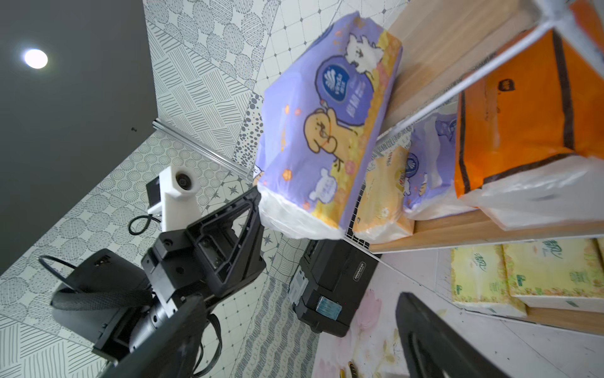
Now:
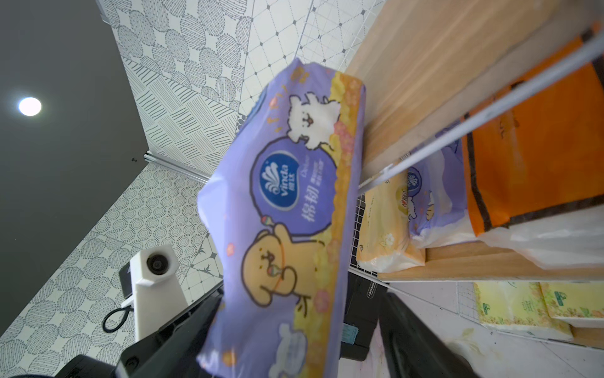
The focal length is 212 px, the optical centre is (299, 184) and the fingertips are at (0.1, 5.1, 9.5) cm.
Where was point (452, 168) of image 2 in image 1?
[446, 153]
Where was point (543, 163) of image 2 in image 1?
[511, 139]
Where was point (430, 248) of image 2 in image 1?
[418, 221]
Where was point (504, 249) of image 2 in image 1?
[478, 218]
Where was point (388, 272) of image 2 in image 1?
[379, 243]
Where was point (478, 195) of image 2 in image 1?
[463, 166]
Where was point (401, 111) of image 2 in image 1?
[424, 72]
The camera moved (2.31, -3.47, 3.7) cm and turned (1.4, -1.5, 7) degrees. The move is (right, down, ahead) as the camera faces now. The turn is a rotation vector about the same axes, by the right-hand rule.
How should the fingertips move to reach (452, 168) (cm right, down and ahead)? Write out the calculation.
Same point in image 1: (446, 153)
Lens distortion: small
Without the rotation = (446, 153) rotated by (-1.4, 1.5, -7) degrees = (449, 139)
Parallax in y = 139 - 168 = -29 px
Pixels from centre = 139 - 184 = -45 px
Depth = (focal length * move down - pixels from centre * move ahead) / parallax = (212 * (-3.47) - (-45) * 3.7) / (-29) = (-735.64 - (-166.5)) / (-29) = -569.14 / (-29) = 19.6 cm
Right of the camera ≈ 14.3 cm
Down from the camera ≈ -1.4 cm
Offset = (right, down, depth) - fingertips = (14.3, -1.4, 19.6) - (0.1, 5.1, 9.5) = (14.2, -6.5, 10.1) cm
Between the fingers? no
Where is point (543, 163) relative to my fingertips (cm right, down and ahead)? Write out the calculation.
Same point in image 1: (511, 139)
Lens distortion: small
Without the rotation = (511, 139) rotated by (-1.4, 1.5, -7) degrees = (514, 117)
Parallax in y = 117 - 163 = -46 px
Pixels from centre = 117 - 184 = -67 px
Depth = (focal length * move down - pixels from centre * move ahead) / parallax = (212 * (-3.47) - (-67) * 3.7) / (-46) = (-735.64 - (-247.9)) / (-46) = -487.74 / (-46) = 10.6 cm
Right of the camera = (x - centre x) * depth / focal length = (543 - 299) * 10.6 / 212 = 12.2 cm
Down from the camera = (y - centre y) * depth / focal length = (163 - 184) * 10.6 / 212 = -1.1 cm
Offset = (right, down, depth) - fingertips = (12.2, -1.1, 10.6) - (0.1, 5.1, 9.5) = (12.1, -6.2, 1.1) cm
Between the fingers? no
